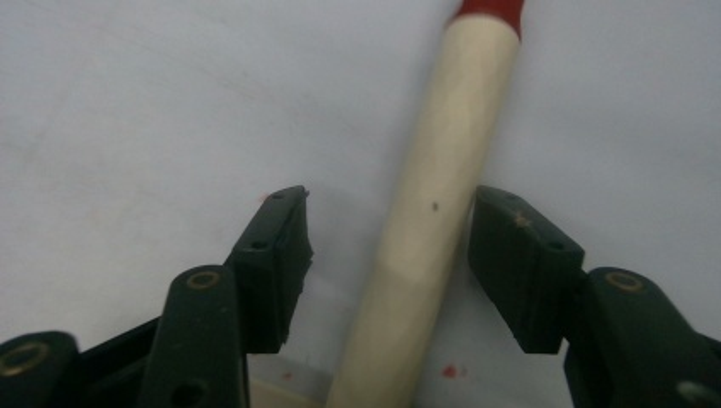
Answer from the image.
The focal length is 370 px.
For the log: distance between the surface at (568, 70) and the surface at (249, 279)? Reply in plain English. 125 mm or so.
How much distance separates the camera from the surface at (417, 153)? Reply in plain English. 92 mm.
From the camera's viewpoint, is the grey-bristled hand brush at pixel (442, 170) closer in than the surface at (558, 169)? yes
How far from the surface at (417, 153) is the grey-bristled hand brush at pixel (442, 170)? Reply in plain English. Looks like 8 mm.
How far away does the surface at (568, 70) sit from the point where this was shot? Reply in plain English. It's about 127 mm away.
